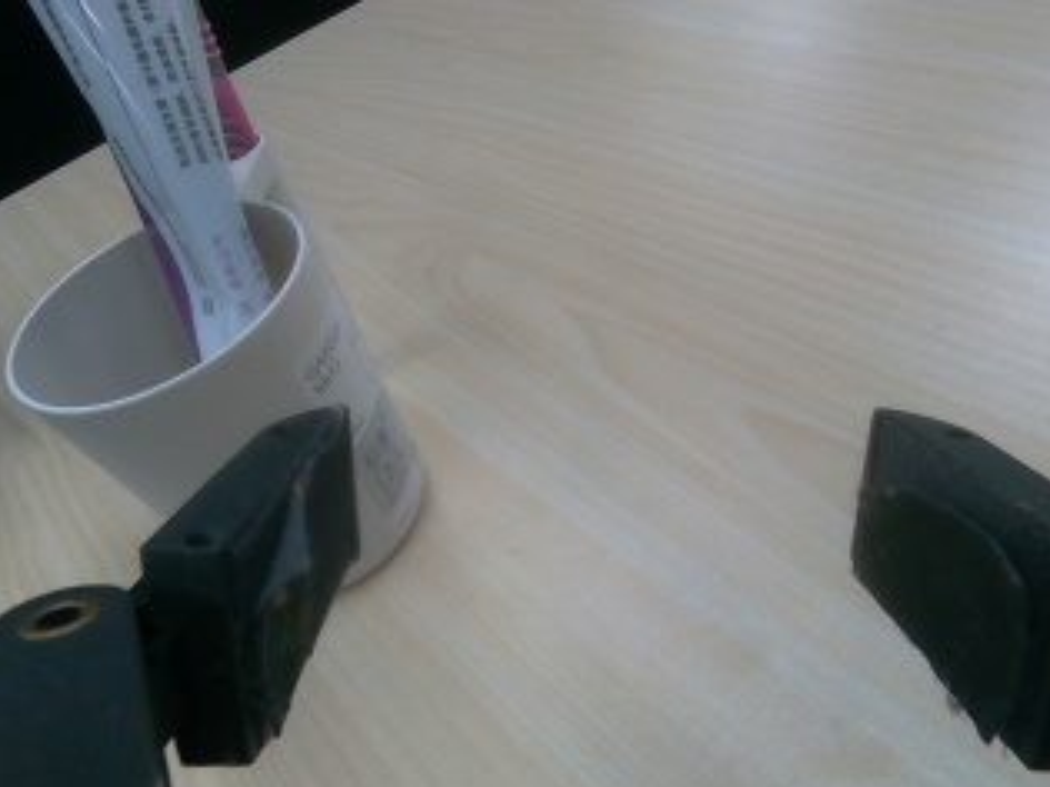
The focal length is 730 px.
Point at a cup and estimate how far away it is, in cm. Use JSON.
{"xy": [158, 408], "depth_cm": 15.7}
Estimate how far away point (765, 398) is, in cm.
23.7
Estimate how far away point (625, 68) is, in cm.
41.5
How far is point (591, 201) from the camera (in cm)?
33.3
